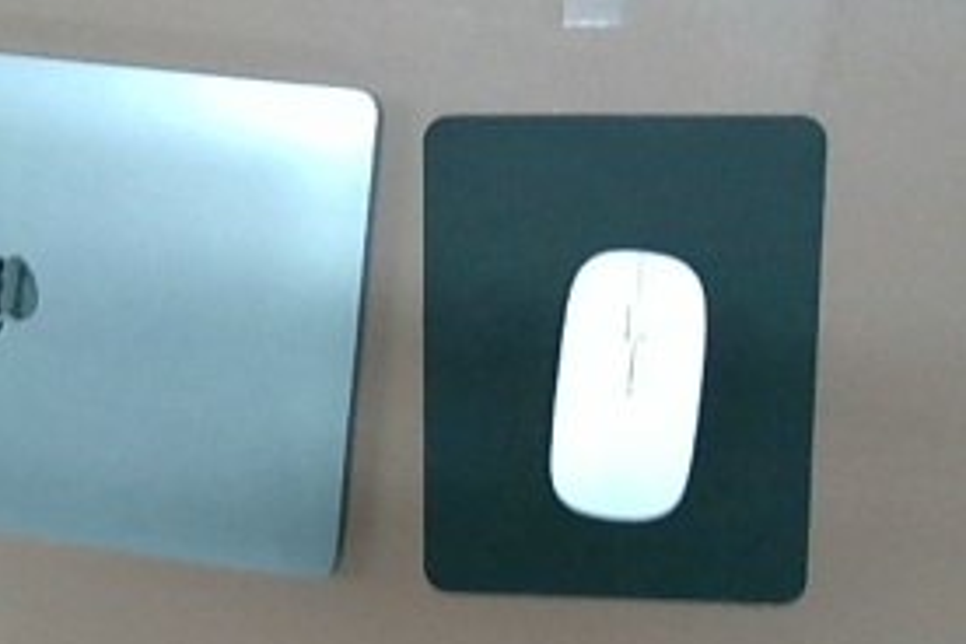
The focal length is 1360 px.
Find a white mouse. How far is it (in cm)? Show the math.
Location: (631, 365)
Opposite edges: (615, 521), (642, 249)
Apparent size = sqrt((642 - 615)**2 + (521 - 249)**2) = 273 px
True size ~ 11.7 cm
Distance = focal length * true size / apparent size = 1360 * 11.7 / 273 = 58.3 cm
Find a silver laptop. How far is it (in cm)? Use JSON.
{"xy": [8, 292], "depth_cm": 58.6}
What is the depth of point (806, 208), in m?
0.551
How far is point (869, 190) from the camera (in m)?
0.547
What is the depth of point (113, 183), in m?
0.572
